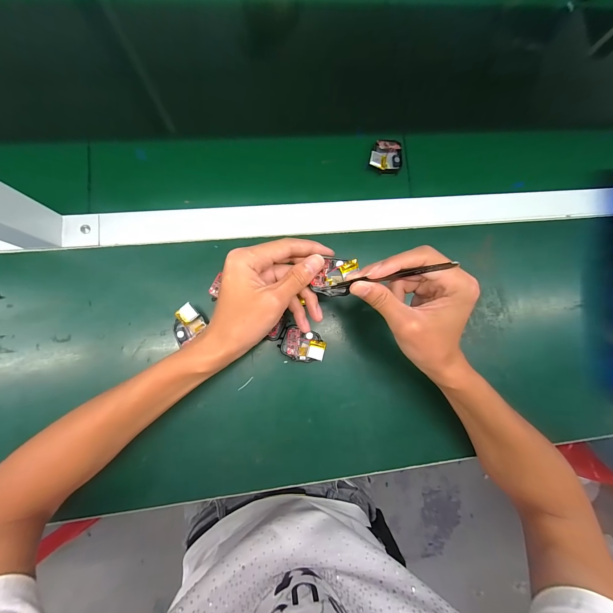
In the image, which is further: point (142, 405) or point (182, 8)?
point (182, 8)

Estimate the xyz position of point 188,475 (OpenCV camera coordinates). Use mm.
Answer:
(-133, 189, 308)

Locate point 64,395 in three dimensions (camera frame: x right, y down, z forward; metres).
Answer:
(-0.272, 0.100, 0.308)

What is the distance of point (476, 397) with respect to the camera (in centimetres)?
26.1

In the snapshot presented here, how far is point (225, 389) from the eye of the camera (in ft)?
1.062

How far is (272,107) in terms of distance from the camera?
104.0cm

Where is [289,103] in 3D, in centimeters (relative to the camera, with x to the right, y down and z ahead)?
(-6.4, -75.7, 102.3)

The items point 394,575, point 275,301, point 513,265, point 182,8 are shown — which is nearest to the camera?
point 275,301

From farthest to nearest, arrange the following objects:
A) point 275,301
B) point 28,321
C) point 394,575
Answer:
point 28,321 → point 394,575 → point 275,301

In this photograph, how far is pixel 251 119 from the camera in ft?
3.460

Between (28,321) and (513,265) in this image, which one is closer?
(28,321)

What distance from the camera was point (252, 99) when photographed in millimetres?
1010

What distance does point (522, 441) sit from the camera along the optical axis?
281 millimetres

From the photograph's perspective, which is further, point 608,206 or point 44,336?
point 608,206

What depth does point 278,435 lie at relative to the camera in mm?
323

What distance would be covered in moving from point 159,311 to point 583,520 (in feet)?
1.640

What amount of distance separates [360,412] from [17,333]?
40.3 centimetres

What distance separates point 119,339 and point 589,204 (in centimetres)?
65.2

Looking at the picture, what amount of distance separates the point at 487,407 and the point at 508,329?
149 millimetres

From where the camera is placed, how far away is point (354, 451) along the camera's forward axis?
1.076 feet

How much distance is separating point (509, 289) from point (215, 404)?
1.323 ft

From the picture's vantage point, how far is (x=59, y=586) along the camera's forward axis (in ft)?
3.038

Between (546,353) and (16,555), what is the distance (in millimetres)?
581
